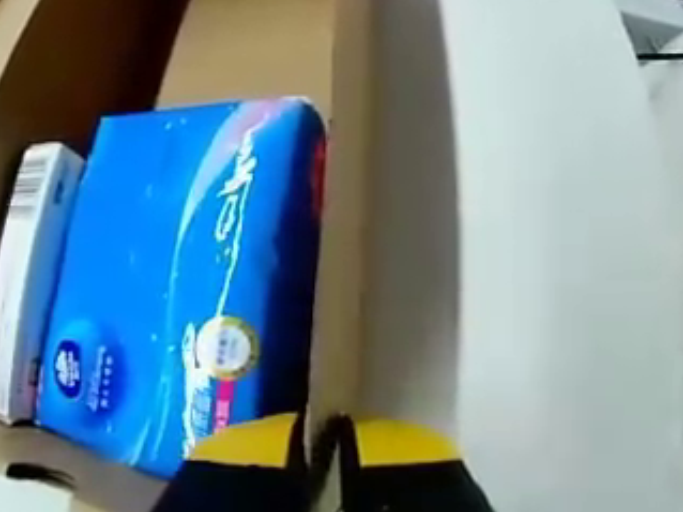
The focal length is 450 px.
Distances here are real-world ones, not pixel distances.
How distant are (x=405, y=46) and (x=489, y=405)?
0.182 meters

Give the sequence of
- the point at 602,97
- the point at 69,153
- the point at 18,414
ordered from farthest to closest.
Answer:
the point at 602,97
the point at 69,153
the point at 18,414

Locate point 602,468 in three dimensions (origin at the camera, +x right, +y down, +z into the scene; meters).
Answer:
(0.112, 0.092, 0.154)

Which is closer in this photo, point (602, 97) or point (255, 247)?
point (255, 247)

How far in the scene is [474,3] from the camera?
0.222 meters

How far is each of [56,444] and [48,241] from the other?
0.082 metres

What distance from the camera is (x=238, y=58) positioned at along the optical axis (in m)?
0.232

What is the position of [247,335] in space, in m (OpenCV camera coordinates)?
(-0.028, 0.024, 0.133)

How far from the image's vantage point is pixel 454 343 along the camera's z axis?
182 millimetres

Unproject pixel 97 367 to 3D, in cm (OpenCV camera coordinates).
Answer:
(-8.4, 4.0, 13.7)

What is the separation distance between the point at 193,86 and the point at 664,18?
1.338 ft

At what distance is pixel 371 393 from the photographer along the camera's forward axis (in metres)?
0.183

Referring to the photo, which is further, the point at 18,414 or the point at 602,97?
the point at 602,97

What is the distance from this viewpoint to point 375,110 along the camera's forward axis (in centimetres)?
21.6

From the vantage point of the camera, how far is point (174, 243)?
142mm

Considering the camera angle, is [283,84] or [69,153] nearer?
[69,153]

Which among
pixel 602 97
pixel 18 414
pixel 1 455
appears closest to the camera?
pixel 1 455

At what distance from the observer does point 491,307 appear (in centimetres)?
18.3

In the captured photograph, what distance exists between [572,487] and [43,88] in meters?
0.301

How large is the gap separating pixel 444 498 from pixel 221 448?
0.160 ft

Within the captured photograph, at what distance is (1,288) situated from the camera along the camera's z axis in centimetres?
14.7

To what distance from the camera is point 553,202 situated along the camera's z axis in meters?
0.188

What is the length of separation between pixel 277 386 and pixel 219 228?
0.176ft
